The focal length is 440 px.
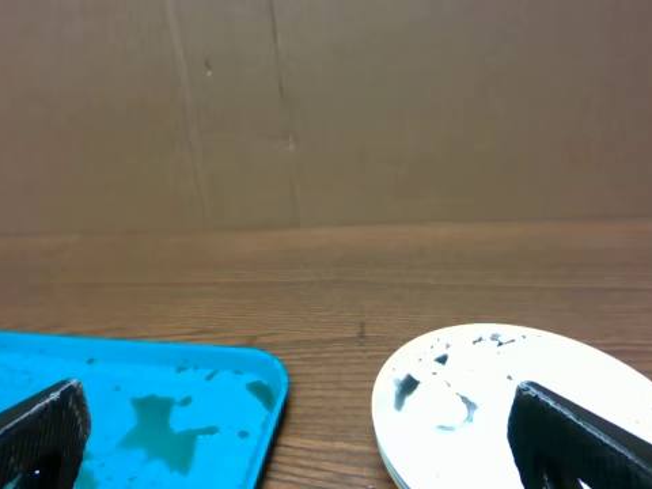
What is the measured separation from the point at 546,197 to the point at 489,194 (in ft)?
0.228

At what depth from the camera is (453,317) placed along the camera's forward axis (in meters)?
0.424

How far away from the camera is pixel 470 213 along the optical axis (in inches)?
23.85

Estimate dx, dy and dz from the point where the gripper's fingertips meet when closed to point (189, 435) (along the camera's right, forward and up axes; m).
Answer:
(-0.094, 0.222, -0.106)

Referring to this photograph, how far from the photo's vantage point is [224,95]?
0.588m

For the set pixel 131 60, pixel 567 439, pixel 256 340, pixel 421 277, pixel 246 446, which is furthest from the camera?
pixel 131 60

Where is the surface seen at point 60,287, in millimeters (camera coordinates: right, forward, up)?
(-350, 555, -56)

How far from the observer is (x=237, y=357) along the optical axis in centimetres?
38.0

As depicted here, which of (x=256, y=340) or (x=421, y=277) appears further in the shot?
(x=421, y=277)

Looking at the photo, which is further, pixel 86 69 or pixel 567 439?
pixel 86 69

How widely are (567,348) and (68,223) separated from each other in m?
0.740

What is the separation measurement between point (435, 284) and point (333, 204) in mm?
211

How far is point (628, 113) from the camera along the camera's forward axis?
1.726 ft

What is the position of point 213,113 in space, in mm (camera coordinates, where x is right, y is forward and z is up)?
(-156, 601, 182)

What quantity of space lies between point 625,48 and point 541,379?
0.394 metres

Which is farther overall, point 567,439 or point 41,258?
point 41,258

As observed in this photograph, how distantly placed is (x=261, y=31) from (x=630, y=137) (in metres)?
0.460

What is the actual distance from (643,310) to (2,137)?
879 mm

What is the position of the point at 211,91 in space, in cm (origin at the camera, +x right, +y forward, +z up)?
(-15.7, 58.8, 20.8)

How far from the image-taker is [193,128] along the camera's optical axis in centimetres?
61.5

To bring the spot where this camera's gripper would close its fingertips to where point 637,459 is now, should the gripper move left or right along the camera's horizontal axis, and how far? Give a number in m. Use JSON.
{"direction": "right", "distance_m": 0.050}

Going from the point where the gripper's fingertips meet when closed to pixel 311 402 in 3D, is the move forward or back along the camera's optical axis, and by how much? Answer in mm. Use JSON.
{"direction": "forward", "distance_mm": 247}

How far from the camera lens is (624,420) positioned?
0.930ft

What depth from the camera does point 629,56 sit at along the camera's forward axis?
499 mm

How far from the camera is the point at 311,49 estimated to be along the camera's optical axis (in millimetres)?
546

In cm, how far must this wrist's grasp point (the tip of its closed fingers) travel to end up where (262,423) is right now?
25.2

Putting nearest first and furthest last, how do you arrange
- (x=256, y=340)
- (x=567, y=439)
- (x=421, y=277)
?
(x=567, y=439) < (x=256, y=340) < (x=421, y=277)
